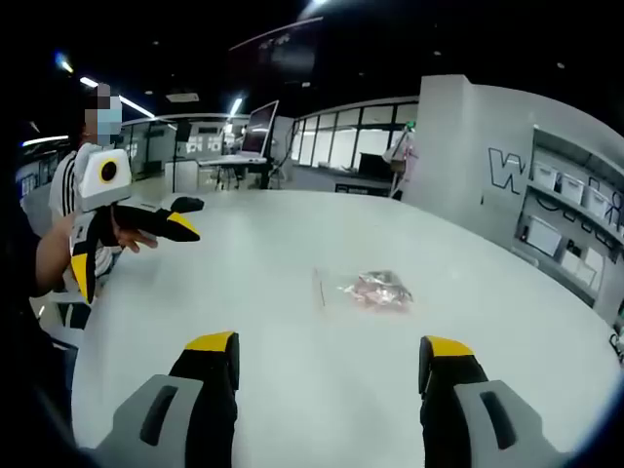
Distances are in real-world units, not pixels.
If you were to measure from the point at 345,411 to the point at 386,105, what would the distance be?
452.6 centimetres

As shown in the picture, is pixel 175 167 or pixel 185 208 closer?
pixel 185 208

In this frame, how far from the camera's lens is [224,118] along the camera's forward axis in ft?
13.85

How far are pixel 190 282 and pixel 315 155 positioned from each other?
18.215ft

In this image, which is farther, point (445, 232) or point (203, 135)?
point (203, 135)

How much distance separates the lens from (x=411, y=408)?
11.9 centimetres

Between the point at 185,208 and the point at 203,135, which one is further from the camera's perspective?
the point at 203,135

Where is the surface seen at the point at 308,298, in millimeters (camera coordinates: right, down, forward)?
(-19, 69, 245)

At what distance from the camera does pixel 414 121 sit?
2.96 m

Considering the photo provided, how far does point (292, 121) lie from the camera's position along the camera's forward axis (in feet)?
16.23

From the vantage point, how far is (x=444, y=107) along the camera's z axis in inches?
77.53

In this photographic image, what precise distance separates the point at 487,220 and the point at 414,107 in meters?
2.41

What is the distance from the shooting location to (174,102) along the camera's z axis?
3044mm

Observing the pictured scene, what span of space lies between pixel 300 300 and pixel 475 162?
2.75 meters

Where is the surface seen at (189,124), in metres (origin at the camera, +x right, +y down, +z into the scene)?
(-2.399, -2.105, 2.637)

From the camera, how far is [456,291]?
0.30 m

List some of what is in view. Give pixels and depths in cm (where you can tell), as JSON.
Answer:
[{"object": "monitor", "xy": [260, 127], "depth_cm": 72.6}, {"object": "striped shirt", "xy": [65, 189]}, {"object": "bag", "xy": [376, 289], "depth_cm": 25.9}]

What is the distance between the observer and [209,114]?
3930 mm
